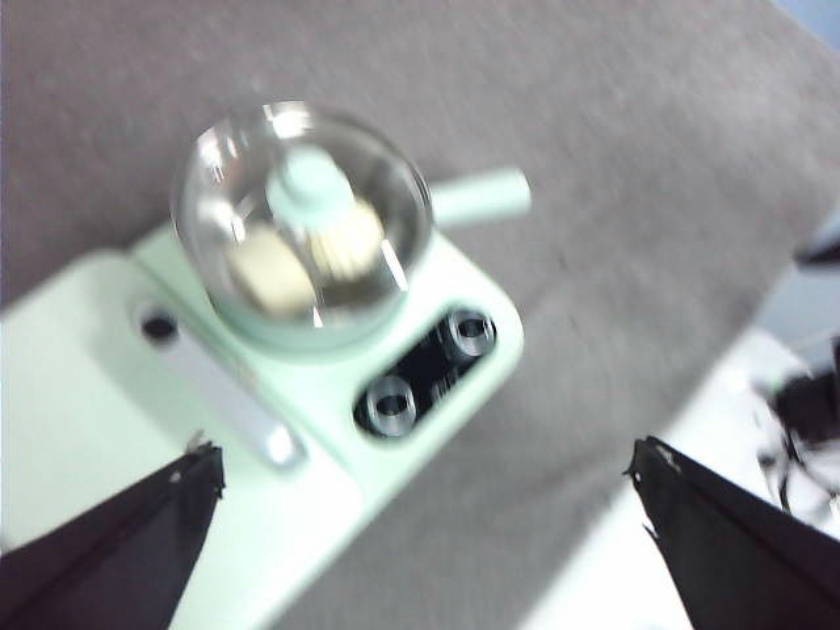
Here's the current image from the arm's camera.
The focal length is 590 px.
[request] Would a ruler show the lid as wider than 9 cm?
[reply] yes
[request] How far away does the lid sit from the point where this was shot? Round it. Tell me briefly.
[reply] About 35 cm from the camera.
